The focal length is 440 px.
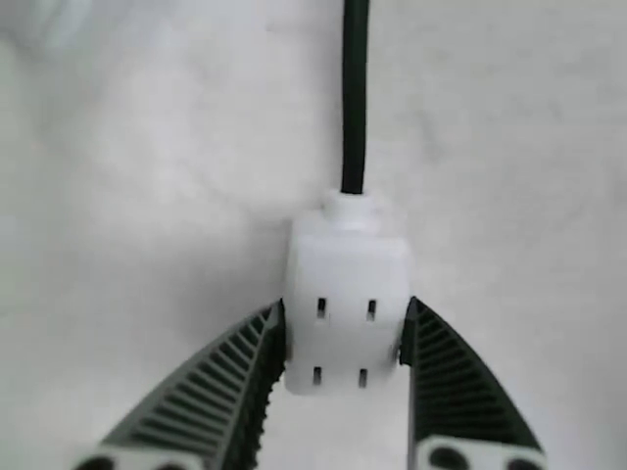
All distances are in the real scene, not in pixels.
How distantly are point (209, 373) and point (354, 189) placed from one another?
0.054 meters

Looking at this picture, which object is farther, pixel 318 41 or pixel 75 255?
pixel 75 255

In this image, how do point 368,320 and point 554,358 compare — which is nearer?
point 368,320

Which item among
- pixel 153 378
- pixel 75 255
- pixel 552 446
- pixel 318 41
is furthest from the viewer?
pixel 552 446

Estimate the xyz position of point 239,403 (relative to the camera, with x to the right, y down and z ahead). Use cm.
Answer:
(-1.5, 3.4, 8.9)

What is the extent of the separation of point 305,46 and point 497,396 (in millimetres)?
81

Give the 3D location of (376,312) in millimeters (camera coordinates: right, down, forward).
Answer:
(16, 20, 111)

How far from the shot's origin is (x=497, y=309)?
0.433 ft

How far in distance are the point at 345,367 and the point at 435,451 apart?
0.045m

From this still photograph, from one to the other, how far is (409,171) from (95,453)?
0.087 metres

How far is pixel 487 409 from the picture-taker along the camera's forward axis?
0.084m

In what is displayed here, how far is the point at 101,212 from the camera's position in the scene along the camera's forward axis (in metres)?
0.112

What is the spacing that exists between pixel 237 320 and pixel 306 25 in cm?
8.1

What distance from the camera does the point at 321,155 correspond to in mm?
106

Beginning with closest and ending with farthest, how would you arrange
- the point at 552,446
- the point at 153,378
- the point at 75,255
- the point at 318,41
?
1. the point at 318,41
2. the point at 75,255
3. the point at 153,378
4. the point at 552,446

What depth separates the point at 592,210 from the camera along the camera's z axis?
116mm

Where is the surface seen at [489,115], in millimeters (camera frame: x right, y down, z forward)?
(41, -28, 103)

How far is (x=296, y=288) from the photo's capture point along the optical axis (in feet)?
0.364

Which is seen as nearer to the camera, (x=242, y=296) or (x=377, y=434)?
(x=242, y=296)

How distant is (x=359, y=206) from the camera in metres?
0.107

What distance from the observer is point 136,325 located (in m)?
0.130

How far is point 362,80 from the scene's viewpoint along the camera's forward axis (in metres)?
0.098
